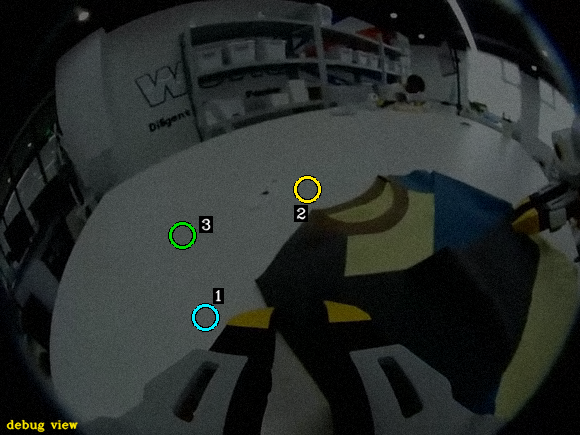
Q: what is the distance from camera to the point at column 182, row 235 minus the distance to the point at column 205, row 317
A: Approx. 9 cm.
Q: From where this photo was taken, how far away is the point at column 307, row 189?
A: Approx. 26 cm.
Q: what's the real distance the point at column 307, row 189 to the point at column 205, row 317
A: Approx. 20 cm.
